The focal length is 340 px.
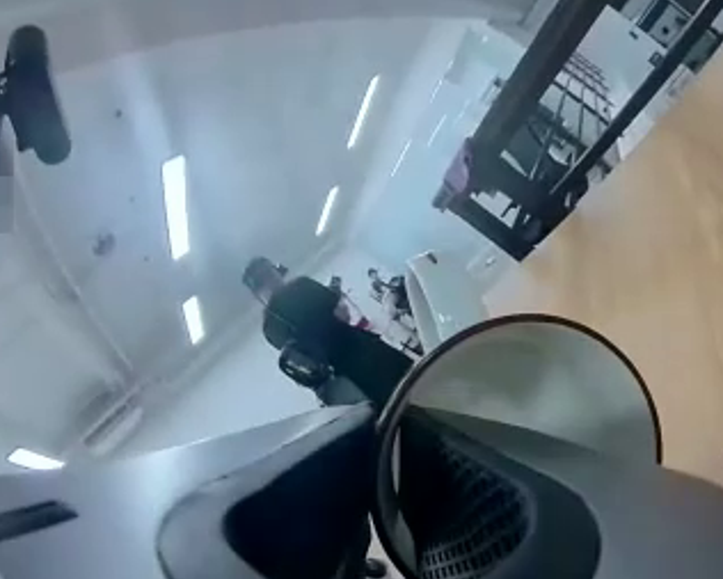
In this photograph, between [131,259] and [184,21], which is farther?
[131,259]

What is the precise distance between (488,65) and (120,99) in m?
4.64

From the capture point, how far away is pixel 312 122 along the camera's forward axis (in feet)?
14.35

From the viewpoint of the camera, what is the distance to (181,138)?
3.09 m

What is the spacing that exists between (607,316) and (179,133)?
3762 mm

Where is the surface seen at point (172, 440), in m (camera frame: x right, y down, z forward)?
(-2.801, 2.289, 4.740)

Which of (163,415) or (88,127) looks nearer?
(88,127)

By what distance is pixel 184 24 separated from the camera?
40.47 inches

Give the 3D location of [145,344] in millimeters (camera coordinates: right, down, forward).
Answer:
(-3145, 861, 4677)

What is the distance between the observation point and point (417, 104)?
192.96 inches

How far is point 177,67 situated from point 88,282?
94.35 inches

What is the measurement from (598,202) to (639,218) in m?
0.18

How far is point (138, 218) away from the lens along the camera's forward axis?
3353 millimetres

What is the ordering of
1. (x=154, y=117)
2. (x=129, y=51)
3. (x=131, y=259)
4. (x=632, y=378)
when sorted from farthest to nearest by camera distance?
(x=131, y=259) → (x=154, y=117) → (x=129, y=51) → (x=632, y=378)

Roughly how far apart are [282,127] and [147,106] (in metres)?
1.82

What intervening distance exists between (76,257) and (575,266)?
4.02m

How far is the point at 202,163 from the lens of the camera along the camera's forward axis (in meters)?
3.50

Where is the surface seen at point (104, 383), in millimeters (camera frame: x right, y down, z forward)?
(-3574, 1387, 4257)

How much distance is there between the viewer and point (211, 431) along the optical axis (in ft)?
16.45

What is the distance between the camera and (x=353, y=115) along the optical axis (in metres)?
4.88

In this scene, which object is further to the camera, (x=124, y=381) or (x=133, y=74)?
(x=124, y=381)

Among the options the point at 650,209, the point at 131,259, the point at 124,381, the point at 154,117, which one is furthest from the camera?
the point at 124,381

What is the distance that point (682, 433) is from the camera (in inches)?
5.98
